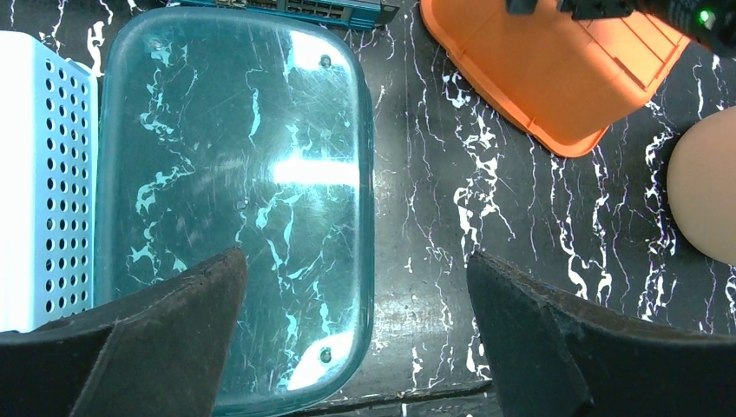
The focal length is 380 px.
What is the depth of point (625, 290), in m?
0.471
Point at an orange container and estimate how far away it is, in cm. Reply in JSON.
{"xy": [566, 73], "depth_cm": 36.0}
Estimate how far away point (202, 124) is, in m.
0.361
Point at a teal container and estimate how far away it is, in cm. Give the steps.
Position in the image: (236, 161)
Opposite edges: (97, 209), (373, 214)
Apparent span = sqrt((373 - 97)^2 + (214 - 209)^2) = 276 px
Physical span: about 25.5 cm
Depth = focal length * physical span / apparent span = 380 * 25.5 / 276 = 35.1 cm
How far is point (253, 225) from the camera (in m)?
0.366
